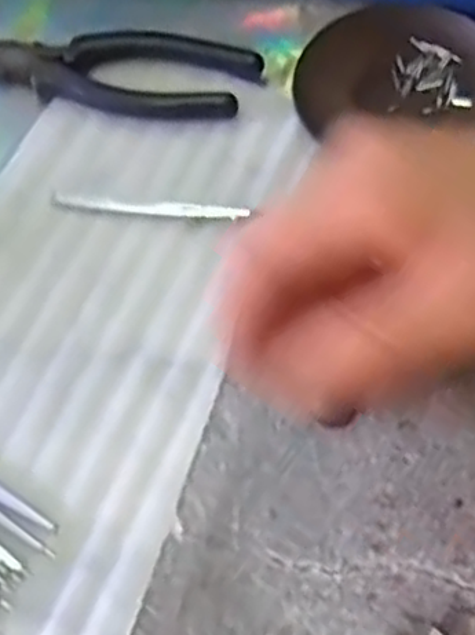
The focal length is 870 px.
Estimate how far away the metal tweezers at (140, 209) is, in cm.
43.3
